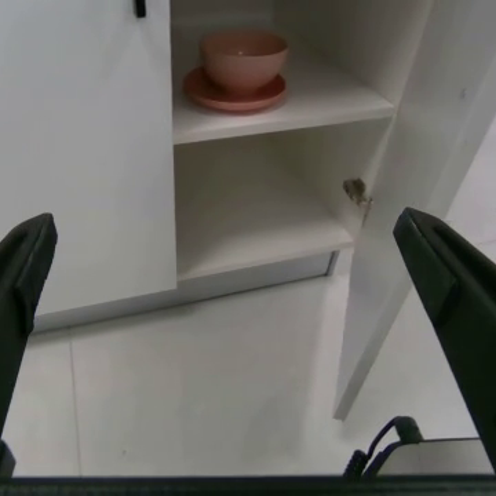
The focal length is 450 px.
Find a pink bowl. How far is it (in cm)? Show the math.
Location: (233, 68)
Endpoints: (204, 62), (284, 62)
Apparent size = 284 - 204 = 80 px
Actual size: about 12.3 cm
Distance = focal length * actual size / apparent size = 450 * 12.3 / 80 = 69.2 cm
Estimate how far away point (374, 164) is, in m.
0.779
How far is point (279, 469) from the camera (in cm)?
69.1
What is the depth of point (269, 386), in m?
0.794
